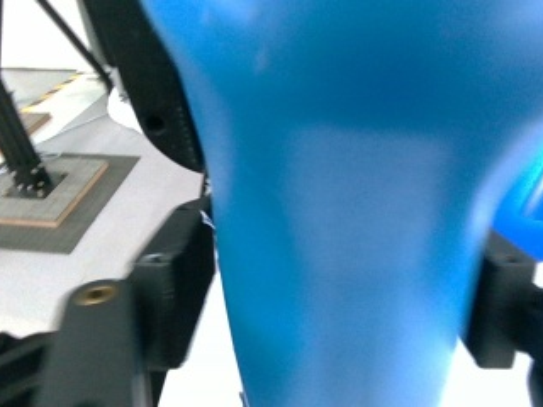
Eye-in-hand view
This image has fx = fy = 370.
> Give me the depth of the surface at (72, 51). Give it in meters.
2.413 metres.
> the depth at the surface at (470, 194) in meters?
0.055 metres.
> does the camera sit more than 0.72 metres from the surface at (61, 273)
Yes.
> How far away from the viewer does the surface at (68, 80) sit in meters?
2.376 metres.
> Tell me if the surface at (112, 316) is nearer to the camera than 0.14 metres.
Yes.
> Please report the distance between the lens and the surface at (382, 309). Give it in meters.
0.065 metres.
> What's the depth to the surface at (294, 270) in meters?
0.063 metres.
